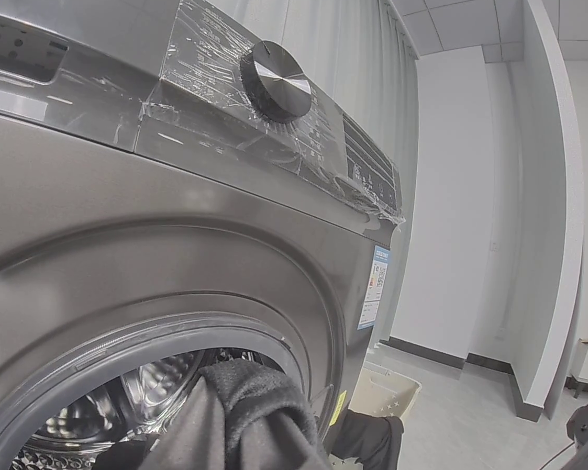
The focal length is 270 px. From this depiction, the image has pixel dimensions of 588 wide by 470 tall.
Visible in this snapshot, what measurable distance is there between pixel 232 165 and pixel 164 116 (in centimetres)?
5.4

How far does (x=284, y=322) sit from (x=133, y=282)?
0.152 m

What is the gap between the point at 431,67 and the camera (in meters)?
2.493

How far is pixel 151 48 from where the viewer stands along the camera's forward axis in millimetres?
111

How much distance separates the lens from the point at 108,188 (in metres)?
0.110

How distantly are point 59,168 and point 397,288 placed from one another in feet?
8.532

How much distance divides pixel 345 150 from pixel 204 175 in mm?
173

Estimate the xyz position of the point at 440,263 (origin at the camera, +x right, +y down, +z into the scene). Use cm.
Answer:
(127.2, 24.1, 229.2)

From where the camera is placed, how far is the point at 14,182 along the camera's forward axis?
0.248 ft

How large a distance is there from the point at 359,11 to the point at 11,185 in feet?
7.096

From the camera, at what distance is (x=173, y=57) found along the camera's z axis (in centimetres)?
12.2

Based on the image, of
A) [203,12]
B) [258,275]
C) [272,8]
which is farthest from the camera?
[272,8]

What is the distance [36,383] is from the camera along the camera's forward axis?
0.091 m

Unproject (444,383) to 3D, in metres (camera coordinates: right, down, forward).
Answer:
(1.092, 1.018, 1.717)

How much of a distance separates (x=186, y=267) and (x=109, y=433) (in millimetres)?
521

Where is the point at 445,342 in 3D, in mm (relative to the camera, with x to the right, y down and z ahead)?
(1317, 897, 2174)

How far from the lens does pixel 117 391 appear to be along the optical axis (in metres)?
0.387

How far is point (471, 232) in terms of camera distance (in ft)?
7.185

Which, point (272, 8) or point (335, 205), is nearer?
point (335, 205)

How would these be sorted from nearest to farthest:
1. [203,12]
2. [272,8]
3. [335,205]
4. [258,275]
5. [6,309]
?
1. [6,309]
2. [203,12]
3. [258,275]
4. [335,205]
5. [272,8]

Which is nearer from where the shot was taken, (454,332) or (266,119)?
(266,119)

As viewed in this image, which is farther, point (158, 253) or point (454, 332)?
point (454, 332)

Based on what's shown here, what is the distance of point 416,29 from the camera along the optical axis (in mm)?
2241
